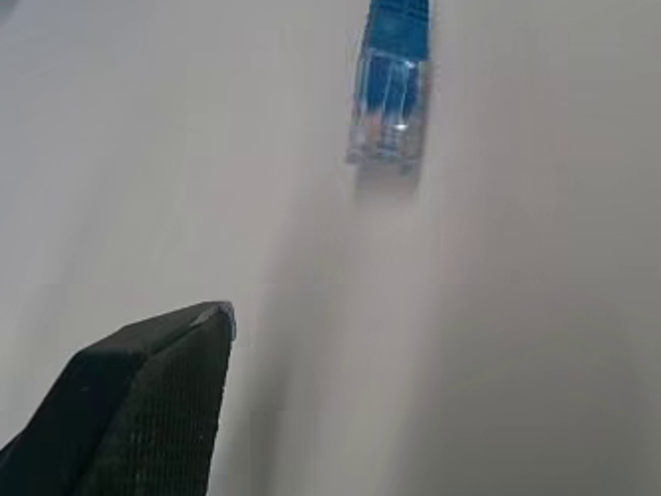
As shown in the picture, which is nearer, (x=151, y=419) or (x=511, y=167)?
(x=151, y=419)

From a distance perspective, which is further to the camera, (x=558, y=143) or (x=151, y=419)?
(x=558, y=143)

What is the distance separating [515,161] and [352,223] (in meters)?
0.032

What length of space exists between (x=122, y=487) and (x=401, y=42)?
9.6cm

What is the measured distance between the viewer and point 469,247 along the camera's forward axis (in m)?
0.136

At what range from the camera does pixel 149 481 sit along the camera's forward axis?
7.7cm

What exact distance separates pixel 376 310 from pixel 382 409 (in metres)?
0.018

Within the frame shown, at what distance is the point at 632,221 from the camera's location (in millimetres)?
128

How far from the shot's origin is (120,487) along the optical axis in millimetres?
70

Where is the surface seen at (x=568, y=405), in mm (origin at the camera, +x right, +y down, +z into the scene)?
(37, 25, 118)

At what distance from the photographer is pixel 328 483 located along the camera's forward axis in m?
0.126

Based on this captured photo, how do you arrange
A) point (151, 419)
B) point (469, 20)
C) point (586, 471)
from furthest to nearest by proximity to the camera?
point (469, 20), point (586, 471), point (151, 419)

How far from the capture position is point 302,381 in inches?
5.32

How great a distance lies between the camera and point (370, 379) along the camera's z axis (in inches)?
5.18

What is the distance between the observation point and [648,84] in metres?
0.137

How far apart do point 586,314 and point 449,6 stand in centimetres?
7.1

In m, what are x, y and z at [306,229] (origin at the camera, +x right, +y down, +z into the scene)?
(-0.004, -0.003, 0.148)

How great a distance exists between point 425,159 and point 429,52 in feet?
0.079

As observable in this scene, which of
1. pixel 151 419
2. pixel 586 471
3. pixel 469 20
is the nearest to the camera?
pixel 151 419

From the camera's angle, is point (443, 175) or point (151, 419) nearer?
point (151, 419)

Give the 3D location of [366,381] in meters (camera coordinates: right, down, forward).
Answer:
(0.006, 0.022, 0.132)

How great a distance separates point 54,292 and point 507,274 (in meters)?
0.088

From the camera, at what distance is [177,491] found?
0.084 meters
